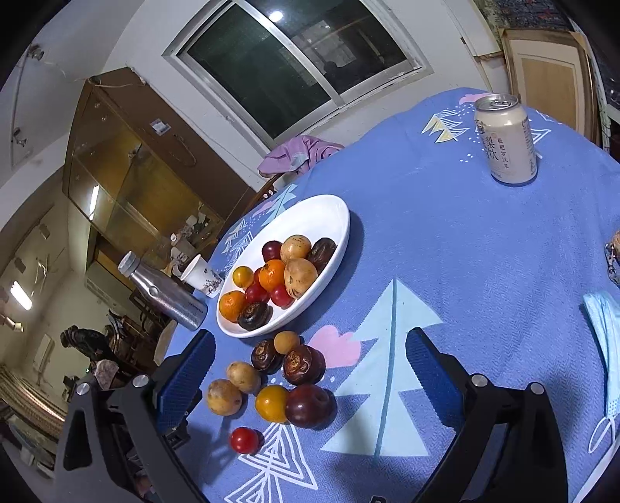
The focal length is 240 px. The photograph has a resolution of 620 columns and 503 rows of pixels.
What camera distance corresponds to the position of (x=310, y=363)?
0.672ft

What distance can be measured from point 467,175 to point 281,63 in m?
1.421

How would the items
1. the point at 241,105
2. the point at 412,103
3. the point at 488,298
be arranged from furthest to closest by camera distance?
the point at 241,105 > the point at 412,103 > the point at 488,298

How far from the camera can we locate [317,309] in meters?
0.271

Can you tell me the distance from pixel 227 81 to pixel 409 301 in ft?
5.553

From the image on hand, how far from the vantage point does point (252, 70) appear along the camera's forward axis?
3.614ft

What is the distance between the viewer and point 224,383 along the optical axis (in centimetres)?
23.3

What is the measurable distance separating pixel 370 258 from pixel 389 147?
28.2cm

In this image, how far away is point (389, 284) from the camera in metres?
0.227

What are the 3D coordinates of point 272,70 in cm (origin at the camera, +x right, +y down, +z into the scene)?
(-24.3, -119.1, 109.8)

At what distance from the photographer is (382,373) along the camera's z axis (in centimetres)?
17.3

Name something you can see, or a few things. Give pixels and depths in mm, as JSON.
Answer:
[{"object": "white oval ceramic bowl", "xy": [333, 228], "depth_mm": 334}]

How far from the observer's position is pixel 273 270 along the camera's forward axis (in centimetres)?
30.7

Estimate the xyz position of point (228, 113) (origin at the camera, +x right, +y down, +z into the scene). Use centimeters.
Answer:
(-53.4, -95.7, 123.7)

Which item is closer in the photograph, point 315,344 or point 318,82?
point 315,344

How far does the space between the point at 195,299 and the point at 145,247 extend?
1.649 metres

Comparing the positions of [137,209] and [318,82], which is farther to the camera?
[137,209]

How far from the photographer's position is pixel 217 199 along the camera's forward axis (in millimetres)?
1284
